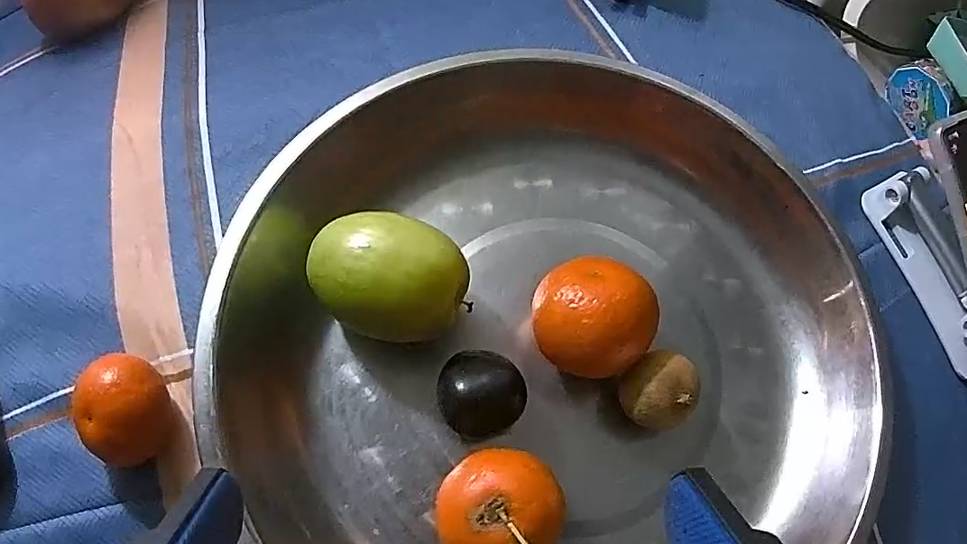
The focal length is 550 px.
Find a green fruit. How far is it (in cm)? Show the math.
Pixel: (387, 275)
Edges: (307, 251), (465, 303)
Size in the image = sqrt((465 - 307)^2 + (303 - 251)^2) = 166 px
True size ≈ 5.0 cm
Distance from the camera = focal length * true size / size in the image = 550 * 5.0 / 166 = 16.6 cm
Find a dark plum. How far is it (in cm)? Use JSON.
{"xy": [482, 392], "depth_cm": 16.0}
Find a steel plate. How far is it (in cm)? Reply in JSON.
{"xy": [826, 241], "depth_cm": 17.4}
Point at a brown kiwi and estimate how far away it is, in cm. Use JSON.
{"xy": [659, 388], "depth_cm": 15.9}
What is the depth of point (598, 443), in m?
0.176
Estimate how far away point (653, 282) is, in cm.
19.8
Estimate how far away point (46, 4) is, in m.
0.205
